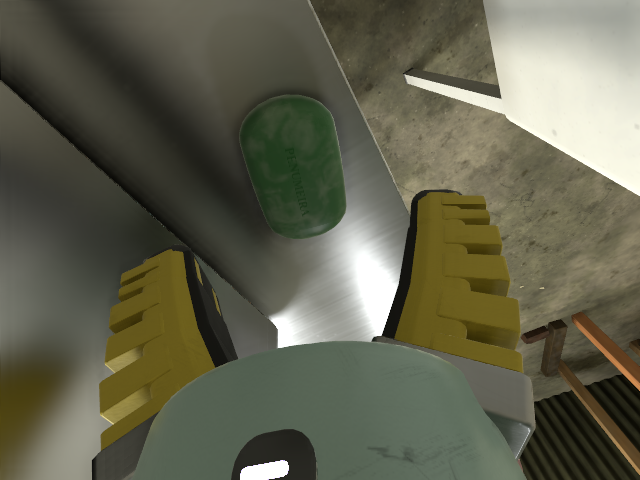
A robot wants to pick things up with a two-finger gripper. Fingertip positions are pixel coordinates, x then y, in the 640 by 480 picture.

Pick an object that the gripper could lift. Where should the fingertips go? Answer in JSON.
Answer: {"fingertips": [[238, 179], [356, 154]]}

